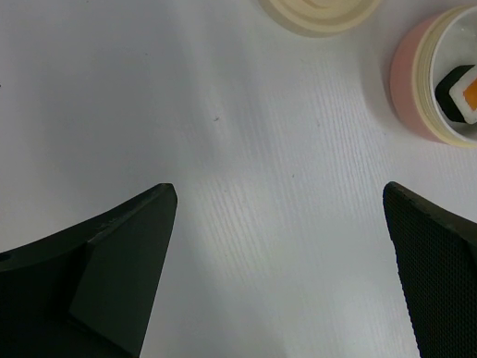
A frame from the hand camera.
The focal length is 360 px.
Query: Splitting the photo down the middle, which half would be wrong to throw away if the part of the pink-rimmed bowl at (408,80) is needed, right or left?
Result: right
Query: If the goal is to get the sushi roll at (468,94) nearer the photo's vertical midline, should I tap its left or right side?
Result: right
